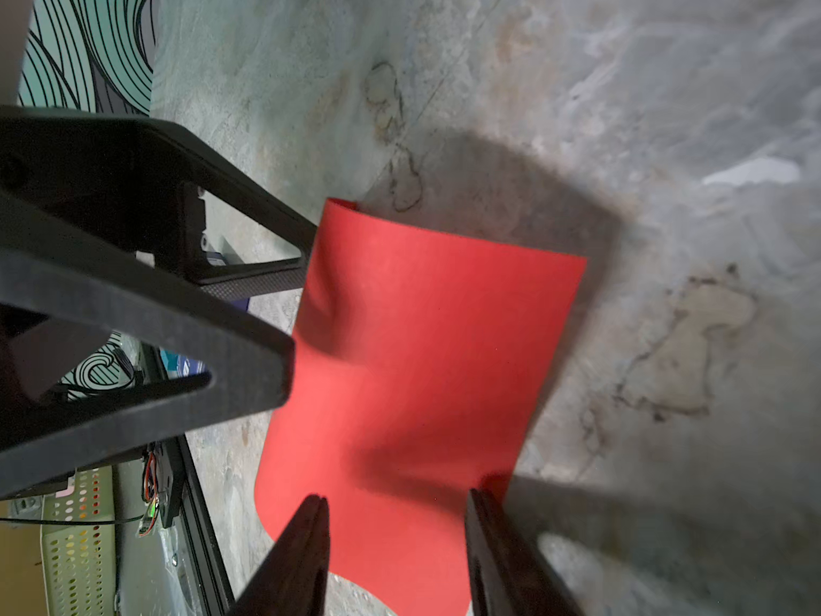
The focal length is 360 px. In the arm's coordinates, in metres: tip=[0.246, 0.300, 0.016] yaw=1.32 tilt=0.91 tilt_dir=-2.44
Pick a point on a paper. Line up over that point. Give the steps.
Paper: pixel (423, 344)
Going straight down, the gripper lands at: (414, 510)
Offset right in the image ≈ 0.009 m
Offset up in the image ≈ 0.045 m
Image right, in the arm's axes = (cos(yaw), sin(yaw)) = (cos(1.32), sin(1.32)) = (0.248, 0.969)
Image up, in the arm's axes = (-sin(yaw), cos(yaw)) = (-0.969, 0.248)
Move = offset right × image right + offset up × image up = 0.009 × (0.248, 0.969) + 0.045 × (-0.969, 0.248) = (-0.041, 0.020) m
Goal = tip + move = (0.246, 0.300) + (-0.041, 0.020) = (0.205, 0.320) m
Distance to move = √((-0.041)² + 0.020²) = 0.046 m
Lined up to begin with (within 0.02 m)? 0.046 ≥ 0.02, so no
